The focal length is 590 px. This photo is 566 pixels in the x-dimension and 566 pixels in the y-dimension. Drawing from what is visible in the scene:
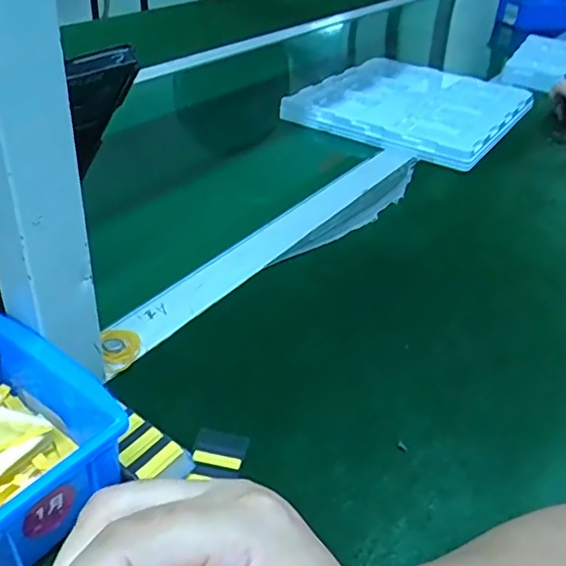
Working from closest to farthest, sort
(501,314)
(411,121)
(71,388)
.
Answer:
(71,388), (501,314), (411,121)

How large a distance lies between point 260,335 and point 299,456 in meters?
0.127

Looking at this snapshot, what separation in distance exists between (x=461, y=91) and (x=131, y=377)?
0.730 m

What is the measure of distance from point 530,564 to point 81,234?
279 mm

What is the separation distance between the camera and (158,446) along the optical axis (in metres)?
0.364

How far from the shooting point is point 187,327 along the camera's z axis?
1.535ft

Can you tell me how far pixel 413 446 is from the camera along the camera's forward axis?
0.392m

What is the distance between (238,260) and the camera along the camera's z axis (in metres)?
0.555

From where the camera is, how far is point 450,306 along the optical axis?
1.716 ft

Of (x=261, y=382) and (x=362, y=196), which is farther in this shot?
(x=362, y=196)

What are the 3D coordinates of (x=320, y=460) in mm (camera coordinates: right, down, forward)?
(24, 114, 382)

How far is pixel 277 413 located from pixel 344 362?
0.234 feet

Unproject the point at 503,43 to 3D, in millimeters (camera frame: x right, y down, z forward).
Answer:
(533, -580, 1434)

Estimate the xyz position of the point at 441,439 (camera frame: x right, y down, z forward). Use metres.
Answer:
(0.106, 0.105, 0.399)

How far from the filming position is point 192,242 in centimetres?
216.8

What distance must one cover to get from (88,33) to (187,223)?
787 mm

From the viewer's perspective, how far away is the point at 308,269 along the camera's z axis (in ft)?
1.778

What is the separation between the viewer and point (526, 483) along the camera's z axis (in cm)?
37.6

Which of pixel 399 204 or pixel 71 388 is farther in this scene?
pixel 399 204

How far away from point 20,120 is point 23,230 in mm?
58

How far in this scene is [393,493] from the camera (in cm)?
36.2

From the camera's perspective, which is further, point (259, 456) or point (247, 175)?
point (247, 175)

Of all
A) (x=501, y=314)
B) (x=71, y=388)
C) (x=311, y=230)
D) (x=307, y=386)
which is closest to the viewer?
(x=71, y=388)
